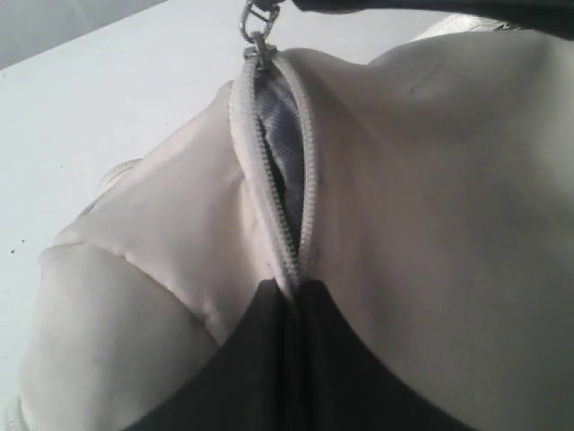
[INFO] the desk @ (99, 98) distance from lens (inches): 17
[INFO] pixel (169, 21) distance from lens (inches): 19
[INFO] pixel (196, 44) distance from lens (inches): 18
[INFO] pixel (160, 18) distance from lens (inches): 19
[INFO] pixel (77, 121) distance from lens (inches): 17
